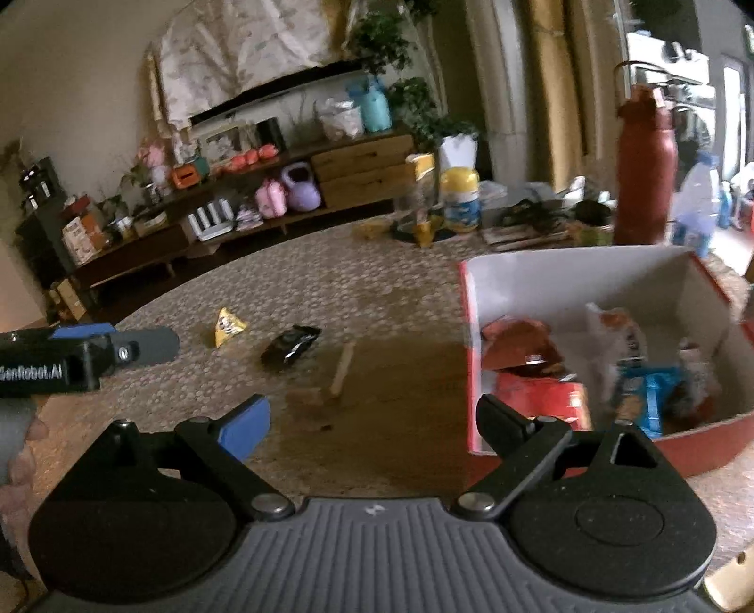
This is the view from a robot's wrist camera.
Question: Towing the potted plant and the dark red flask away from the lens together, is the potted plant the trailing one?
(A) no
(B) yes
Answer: A

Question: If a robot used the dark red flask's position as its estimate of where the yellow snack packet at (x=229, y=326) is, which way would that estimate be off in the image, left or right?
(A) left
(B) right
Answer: B

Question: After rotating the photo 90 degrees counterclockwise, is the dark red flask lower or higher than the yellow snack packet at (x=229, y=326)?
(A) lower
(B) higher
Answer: B

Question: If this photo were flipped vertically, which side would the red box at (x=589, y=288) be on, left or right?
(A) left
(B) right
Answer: B

